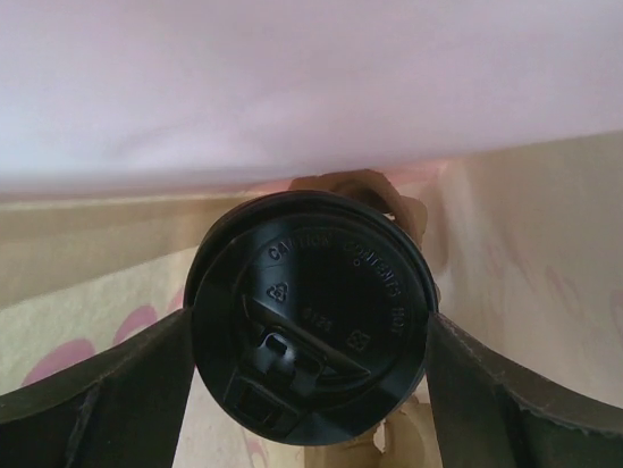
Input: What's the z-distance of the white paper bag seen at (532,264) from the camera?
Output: 0.236 metres.
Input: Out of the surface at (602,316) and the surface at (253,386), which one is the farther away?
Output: I'd go with the surface at (602,316).
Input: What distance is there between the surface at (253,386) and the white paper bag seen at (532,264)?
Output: ~0.174 metres
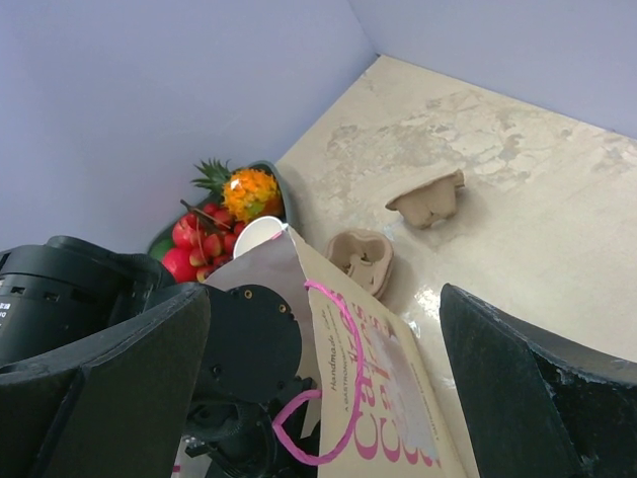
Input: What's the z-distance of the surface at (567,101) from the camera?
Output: 0.521 metres.
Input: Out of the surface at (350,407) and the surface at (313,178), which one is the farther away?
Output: I'd go with the surface at (313,178).
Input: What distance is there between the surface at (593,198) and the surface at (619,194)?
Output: ~0.025 metres
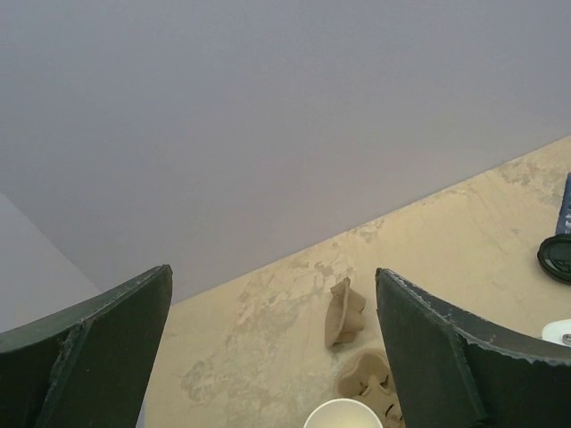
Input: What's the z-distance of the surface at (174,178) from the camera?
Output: 0.607 metres.
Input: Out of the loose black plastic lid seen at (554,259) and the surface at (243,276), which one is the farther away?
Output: I'd go with the surface at (243,276).
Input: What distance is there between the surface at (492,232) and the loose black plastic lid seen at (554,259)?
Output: ~0.120 metres
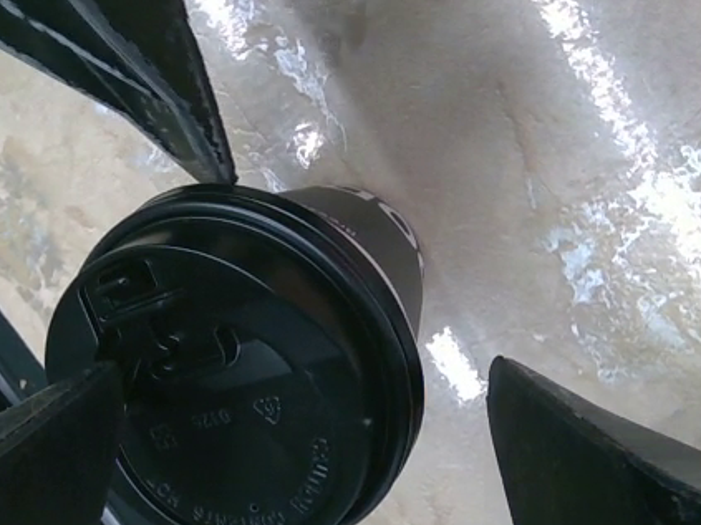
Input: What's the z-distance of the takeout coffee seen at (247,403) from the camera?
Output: 0.140 metres.
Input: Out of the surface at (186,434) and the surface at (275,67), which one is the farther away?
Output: I'd go with the surface at (275,67).
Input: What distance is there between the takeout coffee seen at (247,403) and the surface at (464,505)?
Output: ~0.164 metres
